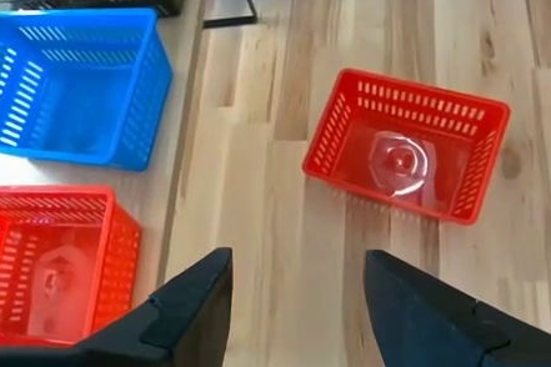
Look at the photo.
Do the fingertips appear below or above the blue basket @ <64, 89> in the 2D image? below
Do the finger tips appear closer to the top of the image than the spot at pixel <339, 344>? yes
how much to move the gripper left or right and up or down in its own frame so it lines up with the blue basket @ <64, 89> left 19.3 cm / up 2.5 cm
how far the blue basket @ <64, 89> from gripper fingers around 33.4 cm
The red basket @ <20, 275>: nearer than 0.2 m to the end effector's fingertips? no
